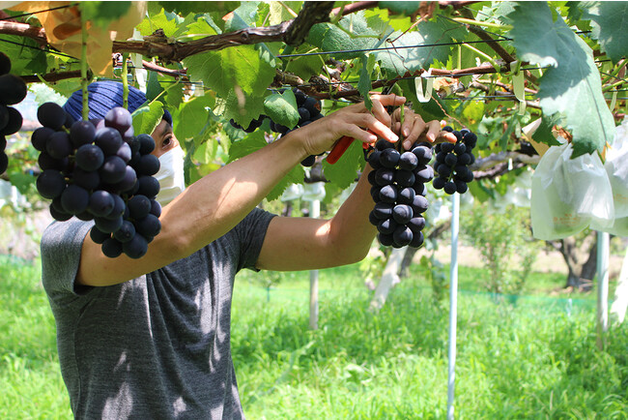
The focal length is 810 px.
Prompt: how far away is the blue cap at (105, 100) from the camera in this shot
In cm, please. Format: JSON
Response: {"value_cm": 147.3}

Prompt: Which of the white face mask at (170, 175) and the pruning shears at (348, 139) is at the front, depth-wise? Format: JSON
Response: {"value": "pruning shears"}

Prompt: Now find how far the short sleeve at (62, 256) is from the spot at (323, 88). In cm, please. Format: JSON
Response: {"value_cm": 55.9}

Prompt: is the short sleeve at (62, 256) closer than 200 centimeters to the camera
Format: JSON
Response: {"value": true}

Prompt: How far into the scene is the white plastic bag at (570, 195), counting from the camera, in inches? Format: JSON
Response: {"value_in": 83.0}

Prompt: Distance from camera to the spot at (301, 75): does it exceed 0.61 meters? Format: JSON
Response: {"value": true}

